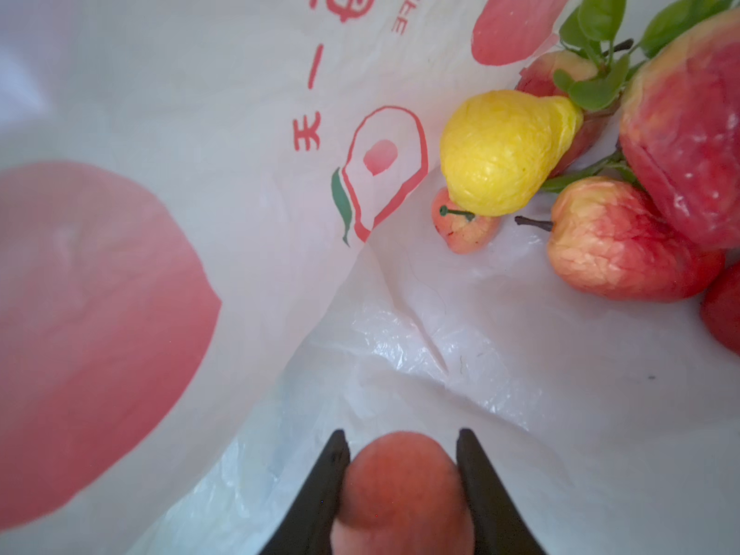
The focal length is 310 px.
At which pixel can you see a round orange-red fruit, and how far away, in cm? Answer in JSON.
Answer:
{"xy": [403, 490], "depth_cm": 7.4}

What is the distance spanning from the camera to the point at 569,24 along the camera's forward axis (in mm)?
148

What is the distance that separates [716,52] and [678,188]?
0.040 metres

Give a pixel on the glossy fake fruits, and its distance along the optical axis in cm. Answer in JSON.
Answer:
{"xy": [622, 241], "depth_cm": 11.7}

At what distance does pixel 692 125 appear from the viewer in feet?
0.302

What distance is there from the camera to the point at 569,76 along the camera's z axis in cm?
14.6

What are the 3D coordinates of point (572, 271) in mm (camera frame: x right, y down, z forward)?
(94, -3, 134)

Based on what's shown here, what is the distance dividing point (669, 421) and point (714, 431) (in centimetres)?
1.5

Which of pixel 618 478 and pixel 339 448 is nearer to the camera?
pixel 339 448

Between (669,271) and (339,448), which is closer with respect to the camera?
(339,448)

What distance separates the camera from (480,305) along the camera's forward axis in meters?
0.184

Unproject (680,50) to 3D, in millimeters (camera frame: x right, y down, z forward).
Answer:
(110, -76, 97)

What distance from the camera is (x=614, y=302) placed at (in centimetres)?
14.9

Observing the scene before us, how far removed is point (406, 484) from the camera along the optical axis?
7.5cm

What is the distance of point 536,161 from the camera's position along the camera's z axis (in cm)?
13.4

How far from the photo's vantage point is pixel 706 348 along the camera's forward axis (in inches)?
4.99

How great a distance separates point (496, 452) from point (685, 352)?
0.101 m

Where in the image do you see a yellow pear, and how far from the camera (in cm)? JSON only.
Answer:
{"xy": [502, 154], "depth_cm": 13.2}
